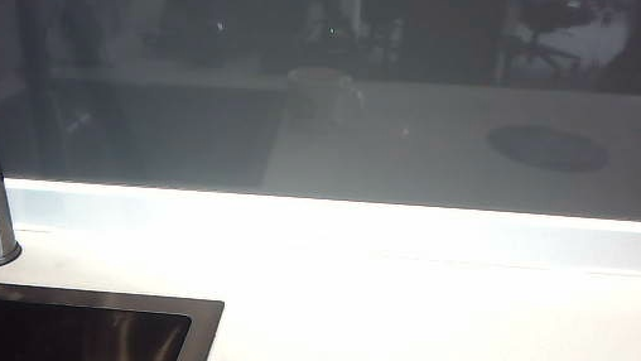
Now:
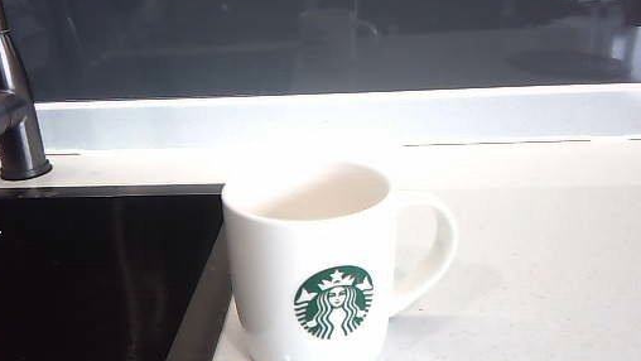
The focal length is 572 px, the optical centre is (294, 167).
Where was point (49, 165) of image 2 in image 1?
[19, 250]
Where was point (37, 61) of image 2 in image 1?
[12, 141]
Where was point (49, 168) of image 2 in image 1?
[19, 252]
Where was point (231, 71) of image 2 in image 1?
[205, 165]
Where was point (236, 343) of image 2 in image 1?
out of view
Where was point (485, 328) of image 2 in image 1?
out of view
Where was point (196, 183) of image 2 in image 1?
[158, 296]
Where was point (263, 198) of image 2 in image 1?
out of view
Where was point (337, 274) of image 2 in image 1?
out of view
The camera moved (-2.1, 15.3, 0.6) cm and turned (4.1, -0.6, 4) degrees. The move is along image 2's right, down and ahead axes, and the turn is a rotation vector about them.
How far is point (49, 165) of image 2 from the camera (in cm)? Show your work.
Same point in image 1: (19, 250)
Lens distortion: small
Without the rotation = (19, 250) rotated by (-4.1, 0.6, -4) degrees = (30, 311)
Shift in y = 311 - 165 = 146 px
Pixels from centre = 311 - 167 = 144 px
Depth = (focal length * move down - pixels from centre * move ahead) / shift = (572 * 15.3 - 144 * 0.6) / 146 = (8751.6 - 86.4) / 146 = 8665.2 / 146 = 59.4 cm
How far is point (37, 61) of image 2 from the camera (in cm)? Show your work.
Same point in image 1: (12, 141)
Lens distortion: small
Without the rotation = (12, 141) rotated by (-4.1, 0.6, -4) degrees = (20, 201)
Shift in y = 201 - 61 = 140 px
Pixels from centre = 201 - 167 = 34 px
Depth = (focal length * move down - pixels from centre * move ahead) / shift = (572 * 15.3 - 34 * 0.6) / 140 = (8751.6 - 20.4) / 140 = 8731.2 / 140 = 62.4 cm
